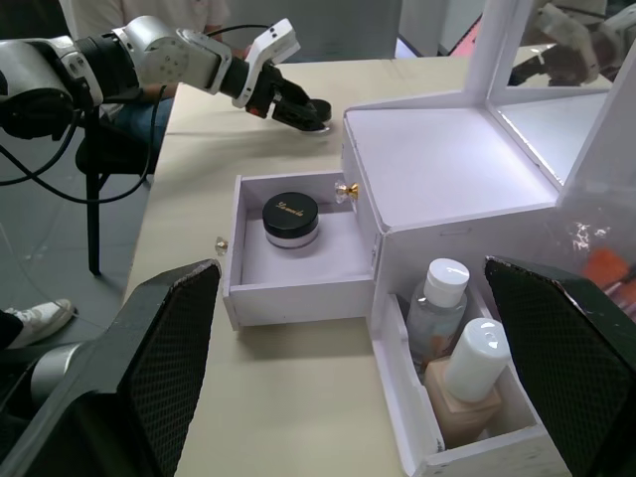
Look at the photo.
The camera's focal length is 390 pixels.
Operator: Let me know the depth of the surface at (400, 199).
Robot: 26 cm.
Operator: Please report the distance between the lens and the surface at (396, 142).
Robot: The depth is 31 cm.
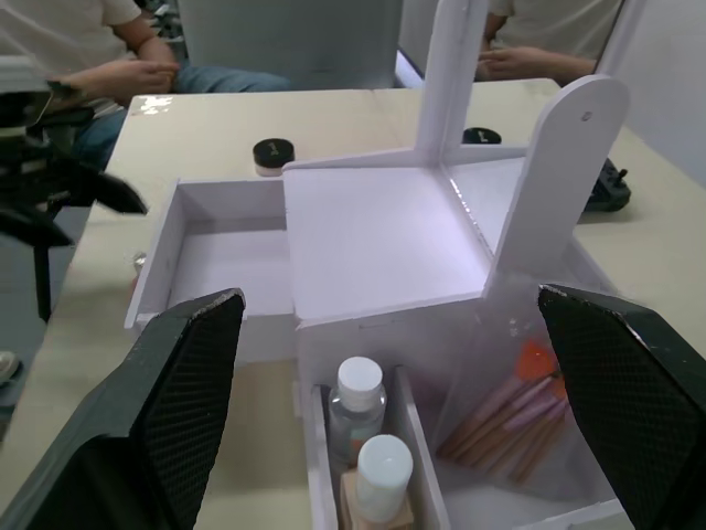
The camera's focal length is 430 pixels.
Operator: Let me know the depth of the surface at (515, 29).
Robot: 106 cm.
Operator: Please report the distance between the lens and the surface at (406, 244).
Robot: The depth is 29 cm.
